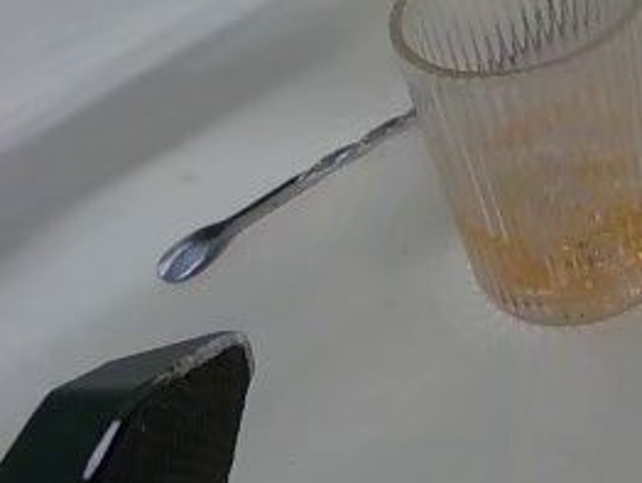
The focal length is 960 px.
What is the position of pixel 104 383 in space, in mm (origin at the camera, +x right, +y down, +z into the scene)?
(-17, 11, 81)

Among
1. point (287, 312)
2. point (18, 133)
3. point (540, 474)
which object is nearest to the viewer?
point (540, 474)

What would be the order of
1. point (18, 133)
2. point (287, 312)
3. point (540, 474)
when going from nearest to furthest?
point (540, 474)
point (287, 312)
point (18, 133)

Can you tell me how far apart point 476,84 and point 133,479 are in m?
0.179

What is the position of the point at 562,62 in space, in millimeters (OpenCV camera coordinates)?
(58, -43, 228)

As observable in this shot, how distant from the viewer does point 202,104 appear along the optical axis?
1.435ft

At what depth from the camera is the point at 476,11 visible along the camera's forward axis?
0.904 feet

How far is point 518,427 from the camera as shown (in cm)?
26.9

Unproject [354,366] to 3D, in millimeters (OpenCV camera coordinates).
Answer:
(11, 39, 305)

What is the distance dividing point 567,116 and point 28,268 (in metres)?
0.238

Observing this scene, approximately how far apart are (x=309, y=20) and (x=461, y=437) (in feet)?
0.814

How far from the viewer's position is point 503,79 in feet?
0.760

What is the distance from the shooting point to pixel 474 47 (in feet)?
0.919

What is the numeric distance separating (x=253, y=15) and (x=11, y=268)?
16.8 centimetres

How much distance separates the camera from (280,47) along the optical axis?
451 millimetres

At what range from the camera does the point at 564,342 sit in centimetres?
28.5

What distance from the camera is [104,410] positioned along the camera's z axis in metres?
0.076

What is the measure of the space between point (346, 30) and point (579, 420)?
24.0cm

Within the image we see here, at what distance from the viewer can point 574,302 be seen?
0.929ft

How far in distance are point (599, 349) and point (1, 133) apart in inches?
12.19

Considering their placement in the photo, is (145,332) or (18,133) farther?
(18,133)

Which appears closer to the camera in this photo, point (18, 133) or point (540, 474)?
point (540, 474)
